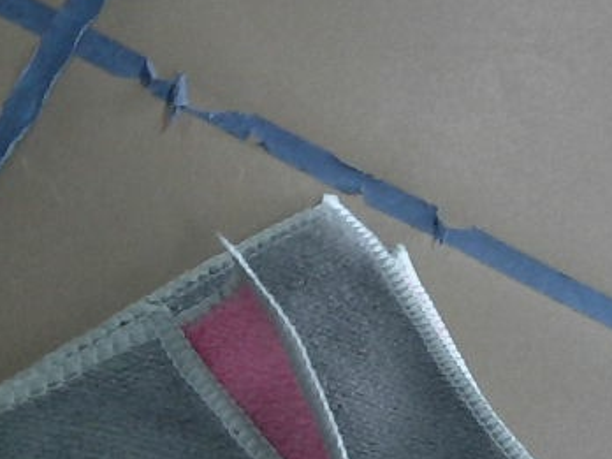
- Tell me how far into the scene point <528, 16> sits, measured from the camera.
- From where the picture was taken, point <528, 16> is about 29.9 cm away.
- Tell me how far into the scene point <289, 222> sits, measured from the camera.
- From where the picture was taken, point <289, 222> is about 25.1 cm away.
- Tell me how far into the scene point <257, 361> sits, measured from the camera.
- From where the picture was taken, point <257, 361> is about 23.0 cm away.
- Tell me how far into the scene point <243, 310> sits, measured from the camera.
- From where the picture was taken, point <243, 310> is about 23.6 cm away.
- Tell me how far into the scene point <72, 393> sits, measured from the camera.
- From where the picture was taken, point <72, 393> is about 22.0 cm away.
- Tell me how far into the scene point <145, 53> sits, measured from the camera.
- From where the picture was taken, point <145, 53> is about 25.8 cm away.
